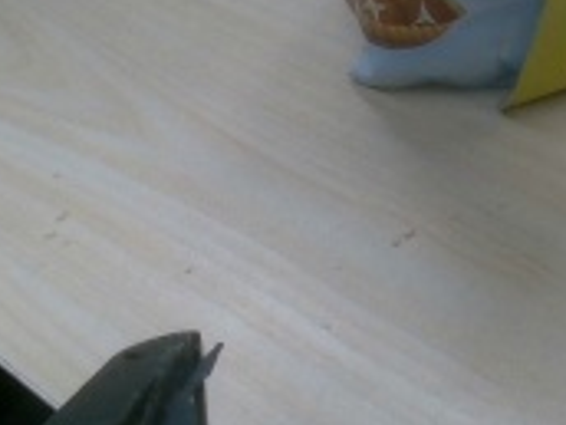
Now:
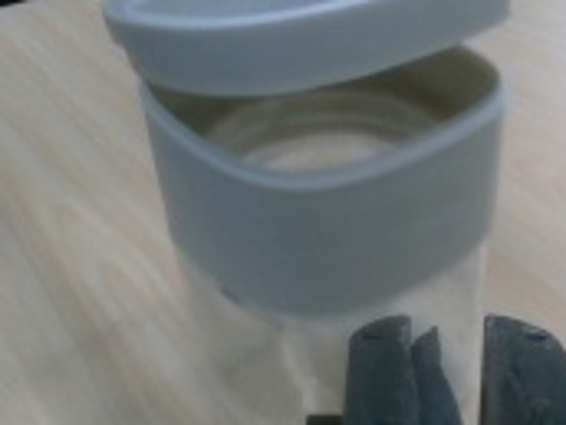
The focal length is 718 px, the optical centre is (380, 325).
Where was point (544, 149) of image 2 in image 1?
out of view
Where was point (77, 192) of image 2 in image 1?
out of view
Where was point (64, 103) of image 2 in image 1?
out of view
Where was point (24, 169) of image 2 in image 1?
out of view
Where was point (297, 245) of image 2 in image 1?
out of view
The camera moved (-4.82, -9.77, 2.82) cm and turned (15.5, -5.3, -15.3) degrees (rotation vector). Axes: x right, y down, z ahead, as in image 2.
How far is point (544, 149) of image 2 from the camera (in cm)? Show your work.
Same point in image 1: out of view, so can't triangulate
Estimated depth ~ 33.4 cm
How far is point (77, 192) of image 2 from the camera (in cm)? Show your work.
Same point in image 1: out of view, so can't triangulate
Estimated depth ~ 31.2 cm
